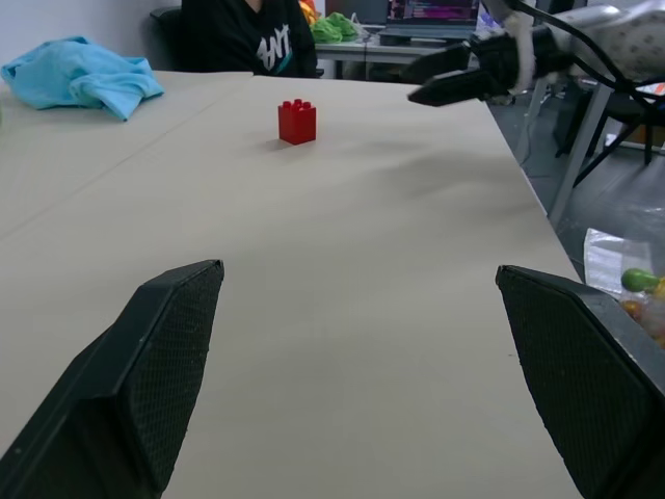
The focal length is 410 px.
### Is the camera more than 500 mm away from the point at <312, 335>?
Nope.

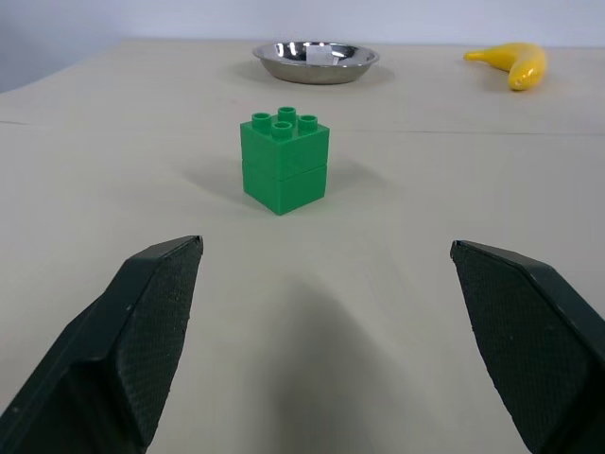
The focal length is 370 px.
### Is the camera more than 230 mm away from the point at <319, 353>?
Nope.

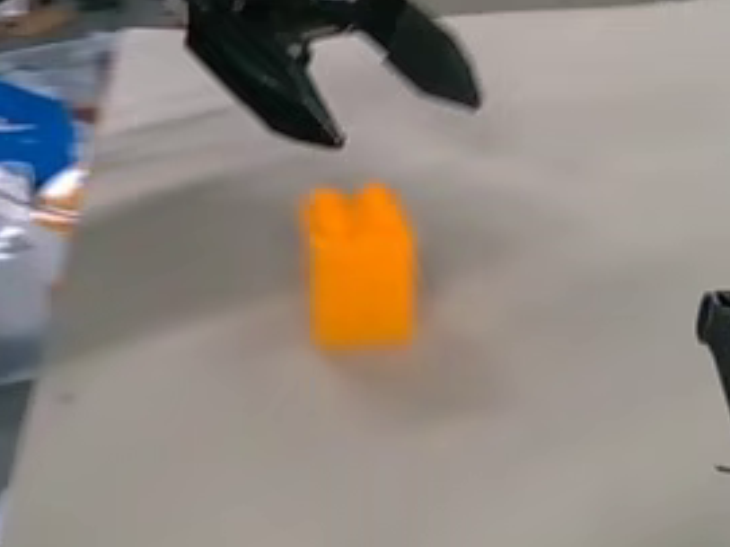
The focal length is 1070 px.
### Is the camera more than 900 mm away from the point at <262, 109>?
Nope.

